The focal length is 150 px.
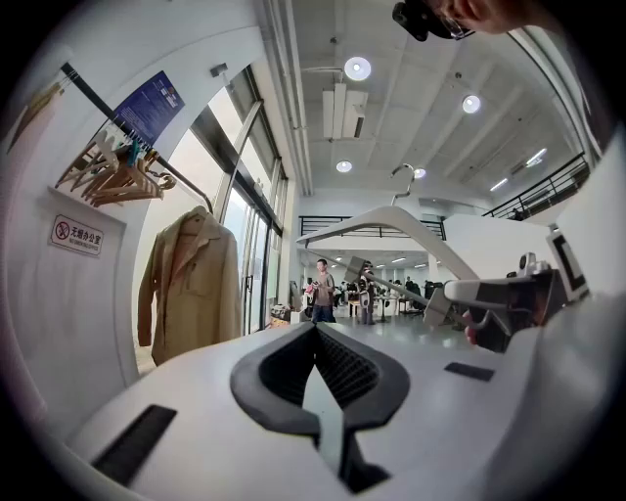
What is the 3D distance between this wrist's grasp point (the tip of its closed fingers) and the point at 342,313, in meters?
4.64

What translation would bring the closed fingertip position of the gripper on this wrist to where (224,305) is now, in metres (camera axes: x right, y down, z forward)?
(-0.341, 0.157, 0.383)

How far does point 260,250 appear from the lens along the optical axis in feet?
8.64

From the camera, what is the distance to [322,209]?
4.83 meters

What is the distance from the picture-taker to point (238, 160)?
1661mm

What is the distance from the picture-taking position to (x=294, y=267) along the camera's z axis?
4.15 metres

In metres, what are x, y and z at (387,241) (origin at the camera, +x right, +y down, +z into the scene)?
(2.345, -0.281, 4.333)

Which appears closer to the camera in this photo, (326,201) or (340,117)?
(340,117)

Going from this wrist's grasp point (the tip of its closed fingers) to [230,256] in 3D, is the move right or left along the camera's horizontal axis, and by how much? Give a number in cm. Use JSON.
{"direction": "left", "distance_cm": 33.8}

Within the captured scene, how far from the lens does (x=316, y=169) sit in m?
4.83

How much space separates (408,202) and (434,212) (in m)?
1.12

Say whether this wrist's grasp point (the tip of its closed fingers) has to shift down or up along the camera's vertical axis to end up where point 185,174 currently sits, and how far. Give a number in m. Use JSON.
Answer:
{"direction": "up", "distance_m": 0.756}

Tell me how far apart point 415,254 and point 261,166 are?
16.067 ft

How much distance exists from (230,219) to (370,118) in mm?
4253

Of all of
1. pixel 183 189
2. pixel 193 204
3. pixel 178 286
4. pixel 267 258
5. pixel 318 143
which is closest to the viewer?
pixel 178 286

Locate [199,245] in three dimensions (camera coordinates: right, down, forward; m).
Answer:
(-0.470, -0.021, 0.526)

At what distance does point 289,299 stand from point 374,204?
413.5 cm

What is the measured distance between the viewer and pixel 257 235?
2.45 meters

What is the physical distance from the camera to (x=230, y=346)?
6.5 centimetres

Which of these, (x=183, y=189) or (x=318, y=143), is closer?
(x=183, y=189)

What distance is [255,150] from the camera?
8.111 ft

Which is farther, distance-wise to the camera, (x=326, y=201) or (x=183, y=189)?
(x=326, y=201)

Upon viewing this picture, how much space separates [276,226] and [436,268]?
4759 millimetres

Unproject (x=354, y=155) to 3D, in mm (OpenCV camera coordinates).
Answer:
(1334, -3035, 4160)

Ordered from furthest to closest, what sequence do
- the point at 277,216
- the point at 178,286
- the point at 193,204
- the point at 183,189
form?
1. the point at 277,216
2. the point at 193,204
3. the point at 183,189
4. the point at 178,286

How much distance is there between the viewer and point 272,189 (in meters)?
3.23

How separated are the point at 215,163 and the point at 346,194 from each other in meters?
4.38
